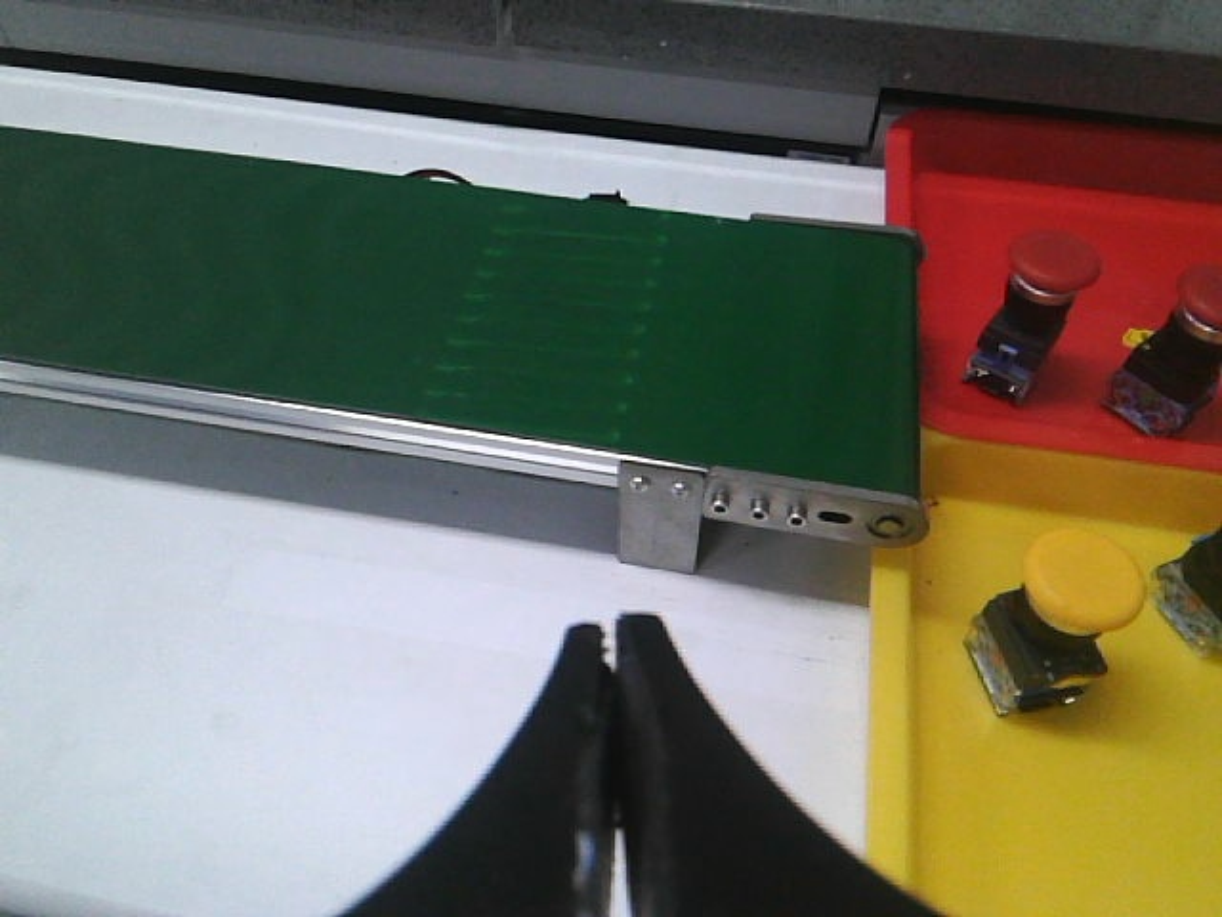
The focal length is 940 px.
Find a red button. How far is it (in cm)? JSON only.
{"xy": [1054, 262], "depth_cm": 40.3}
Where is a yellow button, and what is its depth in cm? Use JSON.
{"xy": [1083, 583], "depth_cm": 30.4}
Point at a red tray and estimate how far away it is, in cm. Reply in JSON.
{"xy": [974, 180], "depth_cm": 56.6}
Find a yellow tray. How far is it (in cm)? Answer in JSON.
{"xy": [1079, 810], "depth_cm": 33.2}
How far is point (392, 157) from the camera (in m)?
0.59
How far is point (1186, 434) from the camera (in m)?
0.43
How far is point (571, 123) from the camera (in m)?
0.61
